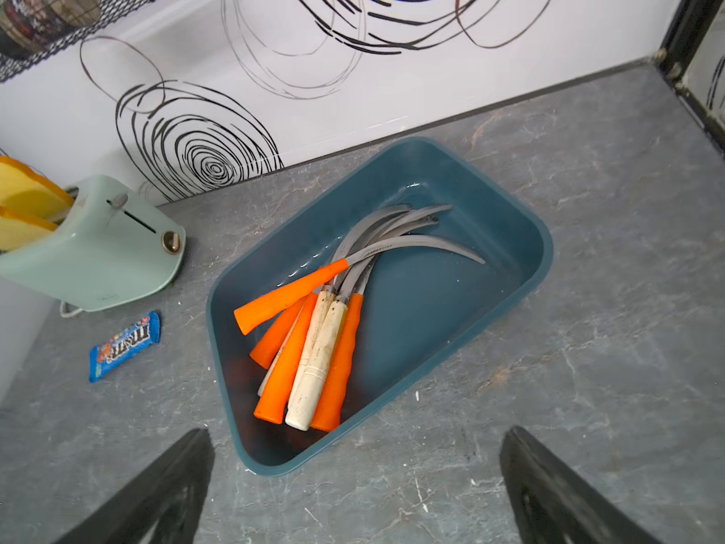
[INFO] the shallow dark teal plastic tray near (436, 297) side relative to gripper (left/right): right
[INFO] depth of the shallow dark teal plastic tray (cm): 35.5
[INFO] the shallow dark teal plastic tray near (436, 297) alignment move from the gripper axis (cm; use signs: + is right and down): [8.9, 9.6]
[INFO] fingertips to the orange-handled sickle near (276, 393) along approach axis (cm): 16.9
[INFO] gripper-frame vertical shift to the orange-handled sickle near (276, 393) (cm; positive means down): 16.1
